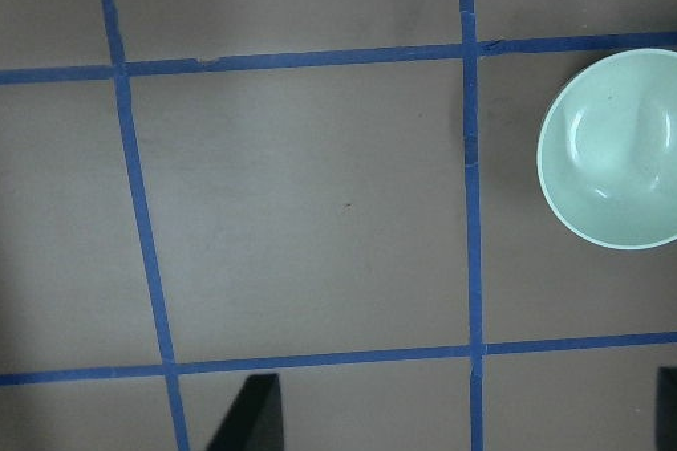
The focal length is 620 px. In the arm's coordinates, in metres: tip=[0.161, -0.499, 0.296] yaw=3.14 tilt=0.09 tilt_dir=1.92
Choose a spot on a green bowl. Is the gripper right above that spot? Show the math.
Green bowl: pixel (639, 142)
Where the gripper would land: (423, 161)
Offset right in the picture ≈ 0.158 m
Offset up in the picture ≈ 0.010 m
Picture right, in the arm's axes = (cos(yaw), sin(yaw)) = (cos(3.14), sin(3.14)) = (-1.000, 0.002)
Picture up, in the arm's axes = (-sin(yaw), cos(yaw)) = (-0.002, -1.000)
Move = offset right × picture right + offset up × picture up = 0.158 × (-1.000, 0.002) + 0.010 × (-0.002, -1.000) = (-0.158, -0.010) m
Goal = tip + move = (0.161, -0.499) + (-0.158, -0.010) = (0.003, -0.509) m
Distance to move = √((-0.158)² + (-0.010)²) = 0.158 m
Lined up (within 0.02 m)? 0.158 ≥ 0.02, so no
